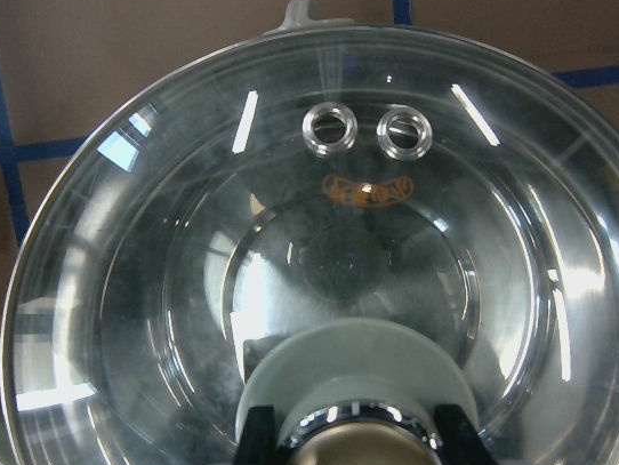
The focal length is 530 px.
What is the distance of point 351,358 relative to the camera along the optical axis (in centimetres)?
16.0

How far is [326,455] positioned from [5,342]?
128 millimetres

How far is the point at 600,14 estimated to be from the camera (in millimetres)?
285

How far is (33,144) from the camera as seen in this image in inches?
12.44

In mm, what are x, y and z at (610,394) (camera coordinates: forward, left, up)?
(203, -118, -63)

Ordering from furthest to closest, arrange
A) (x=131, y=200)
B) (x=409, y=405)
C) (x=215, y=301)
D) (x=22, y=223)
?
(x=22, y=223)
(x=215, y=301)
(x=131, y=200)
(x=409, y=405)

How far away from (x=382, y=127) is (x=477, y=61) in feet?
0.164

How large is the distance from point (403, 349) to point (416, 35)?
0.104 meters

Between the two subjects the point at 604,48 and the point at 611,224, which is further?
the point at 604,48

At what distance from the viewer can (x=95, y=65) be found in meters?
0.306

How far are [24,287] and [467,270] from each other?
191 millimetres

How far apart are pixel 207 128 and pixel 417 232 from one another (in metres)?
0.113

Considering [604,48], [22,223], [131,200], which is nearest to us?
[131,200]

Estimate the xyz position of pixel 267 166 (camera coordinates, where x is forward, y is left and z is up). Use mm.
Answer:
(235, 18, 29)

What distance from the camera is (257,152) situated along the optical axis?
22.5 centimetres

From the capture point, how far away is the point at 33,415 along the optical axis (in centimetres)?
19.5

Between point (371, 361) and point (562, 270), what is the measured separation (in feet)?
0.366

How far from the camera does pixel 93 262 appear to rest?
0.207 metres

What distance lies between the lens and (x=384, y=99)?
20.2 centimetres

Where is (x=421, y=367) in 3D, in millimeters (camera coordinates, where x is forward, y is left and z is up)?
(158, -34, -40)

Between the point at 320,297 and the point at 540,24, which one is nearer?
the point at 320,297

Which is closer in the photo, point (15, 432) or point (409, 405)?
point (409, 405)

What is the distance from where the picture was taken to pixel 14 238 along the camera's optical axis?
0.327 m
